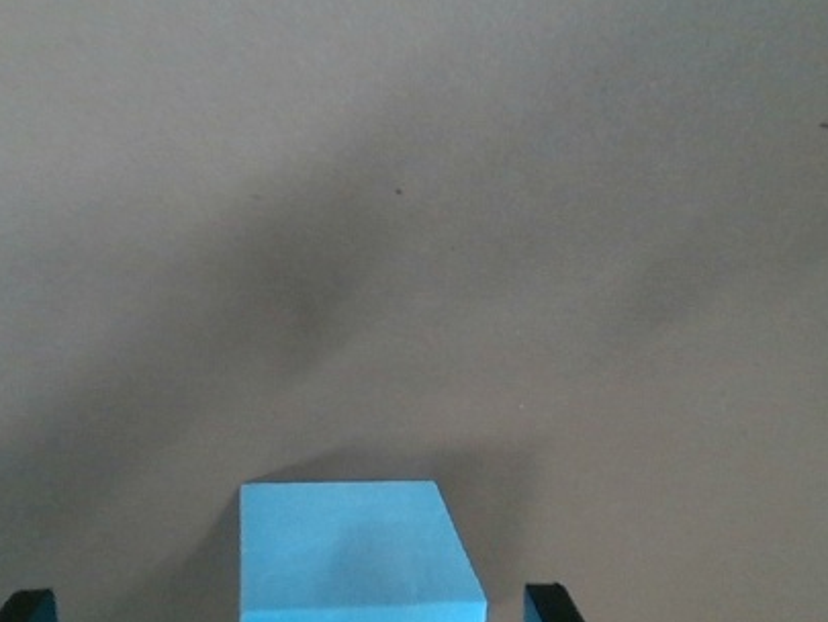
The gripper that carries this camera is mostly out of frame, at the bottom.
gripper axis vs the blue block at column 360, row 590: inside 3 cm? -> Yes
Would the blue block at column 360, row 590 remain out ahead of the end effector after it moves 4 cm forward? -> No
